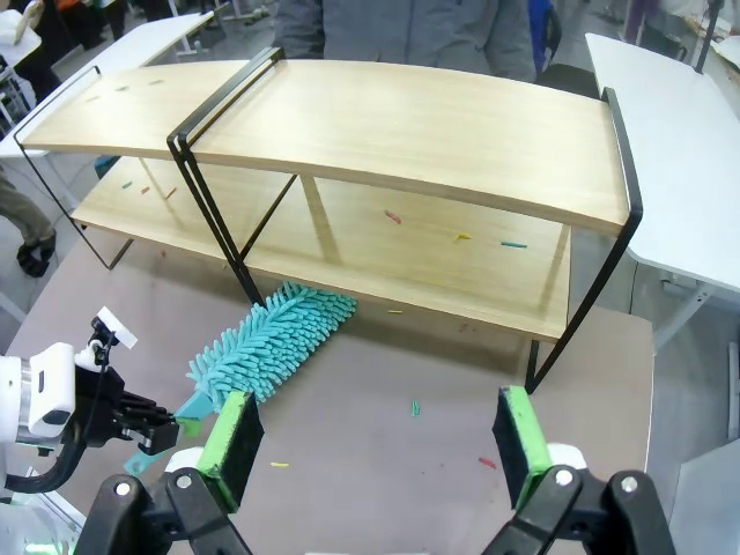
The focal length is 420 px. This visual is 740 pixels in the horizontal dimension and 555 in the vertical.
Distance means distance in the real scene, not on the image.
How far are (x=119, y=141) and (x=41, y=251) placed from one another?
1.91 m

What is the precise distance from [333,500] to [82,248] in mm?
779

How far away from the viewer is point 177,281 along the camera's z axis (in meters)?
0.72

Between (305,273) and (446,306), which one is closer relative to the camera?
(446,306)

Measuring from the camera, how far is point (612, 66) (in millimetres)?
1032

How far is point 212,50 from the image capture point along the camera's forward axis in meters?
2.93

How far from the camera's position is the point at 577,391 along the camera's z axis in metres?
0.54

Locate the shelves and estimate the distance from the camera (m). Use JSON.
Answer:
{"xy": [406, 127], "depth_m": 0.354}

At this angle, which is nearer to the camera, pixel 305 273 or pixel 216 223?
pixel 216 223

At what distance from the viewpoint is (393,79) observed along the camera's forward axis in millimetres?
407

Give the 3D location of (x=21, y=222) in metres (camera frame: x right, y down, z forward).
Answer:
(-1.697, -0.305, 1.503)

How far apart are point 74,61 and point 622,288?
527.5 centimetres

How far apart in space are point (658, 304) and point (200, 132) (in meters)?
1.70

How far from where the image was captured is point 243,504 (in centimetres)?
49.2

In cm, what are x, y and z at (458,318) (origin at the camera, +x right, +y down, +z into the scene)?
(9.6, 3.6, 45.1)

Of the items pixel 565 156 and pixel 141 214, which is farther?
pixel 141 214

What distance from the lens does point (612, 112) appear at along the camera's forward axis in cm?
34.4

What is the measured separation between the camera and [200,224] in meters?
0.57
